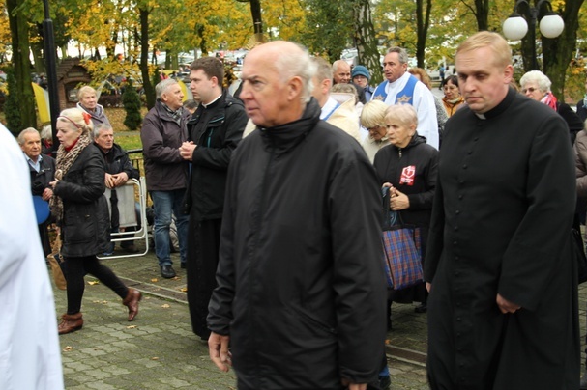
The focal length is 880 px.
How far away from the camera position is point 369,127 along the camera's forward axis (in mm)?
7533

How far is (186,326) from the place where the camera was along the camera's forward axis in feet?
26.2

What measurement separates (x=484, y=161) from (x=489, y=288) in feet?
1.92

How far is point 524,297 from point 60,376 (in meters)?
2.00

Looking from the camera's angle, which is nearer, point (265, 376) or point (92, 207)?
point (265, 376)

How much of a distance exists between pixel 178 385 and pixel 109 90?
37196mm

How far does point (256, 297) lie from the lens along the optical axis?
348 centimetres

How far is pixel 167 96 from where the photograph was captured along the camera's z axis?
9.96m

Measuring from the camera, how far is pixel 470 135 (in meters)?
4.23

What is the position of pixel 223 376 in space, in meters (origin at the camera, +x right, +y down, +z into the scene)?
(-0.51, 1.34, 6.49)

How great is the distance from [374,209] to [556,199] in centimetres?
92

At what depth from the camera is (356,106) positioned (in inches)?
395

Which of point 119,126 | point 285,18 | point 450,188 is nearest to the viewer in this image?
point 450,188

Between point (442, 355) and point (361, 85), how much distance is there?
27.5 feet

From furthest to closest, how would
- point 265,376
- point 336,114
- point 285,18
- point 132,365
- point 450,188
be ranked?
point 285,18
point 132,365
point 336,114
point 450,188
point 265,376

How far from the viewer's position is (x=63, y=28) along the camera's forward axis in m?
44.1

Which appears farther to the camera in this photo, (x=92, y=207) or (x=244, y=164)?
(x=92, y=207)

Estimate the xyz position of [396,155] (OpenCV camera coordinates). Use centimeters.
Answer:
(83, -32, 714)

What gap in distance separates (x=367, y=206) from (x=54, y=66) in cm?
856

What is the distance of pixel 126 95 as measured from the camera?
33.1 meters

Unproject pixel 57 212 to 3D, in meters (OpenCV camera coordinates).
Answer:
(-2.10, 0.16, 7.84)

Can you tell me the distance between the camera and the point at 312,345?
3403 millimetres

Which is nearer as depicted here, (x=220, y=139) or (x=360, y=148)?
(x=360, y=148)
